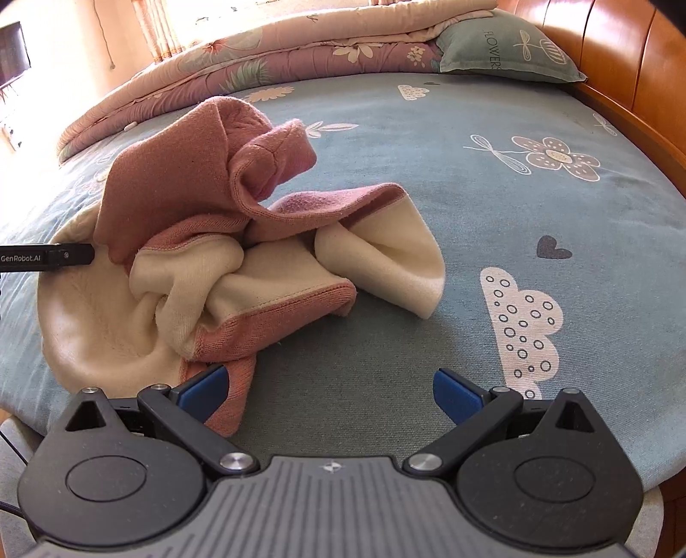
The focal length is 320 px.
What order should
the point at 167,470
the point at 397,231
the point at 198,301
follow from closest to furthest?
the point at 167,470 < the point at 198,301 < the point at 397,231

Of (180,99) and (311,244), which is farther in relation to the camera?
(180,99)

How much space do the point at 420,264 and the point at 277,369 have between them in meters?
0.133

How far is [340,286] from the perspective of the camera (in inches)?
8.37

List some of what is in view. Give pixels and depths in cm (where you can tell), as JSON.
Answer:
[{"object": "sweater", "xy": [223, 240]}, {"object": "bed sheet", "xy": [492, 206], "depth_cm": 31.7}]

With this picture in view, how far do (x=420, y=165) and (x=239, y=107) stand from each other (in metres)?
0.281

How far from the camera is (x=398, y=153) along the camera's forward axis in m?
0.410

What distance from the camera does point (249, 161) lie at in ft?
0.551

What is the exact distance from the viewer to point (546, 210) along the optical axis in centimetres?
30.2

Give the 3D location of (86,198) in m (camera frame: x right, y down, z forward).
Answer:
(-0.559, -0.224, 0.543)

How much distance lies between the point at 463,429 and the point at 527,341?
0.620 ft

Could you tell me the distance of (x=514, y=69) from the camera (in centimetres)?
58.7

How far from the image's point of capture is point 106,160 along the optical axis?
69.1 cm

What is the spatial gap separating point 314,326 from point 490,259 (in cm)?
17.0

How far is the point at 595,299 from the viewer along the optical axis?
22.2 centimetres

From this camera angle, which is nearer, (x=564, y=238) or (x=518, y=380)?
(x=518, y=380)

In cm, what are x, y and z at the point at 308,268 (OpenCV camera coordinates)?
(-1.7, -1.9, 21.7)

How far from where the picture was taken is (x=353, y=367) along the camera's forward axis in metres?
0.227
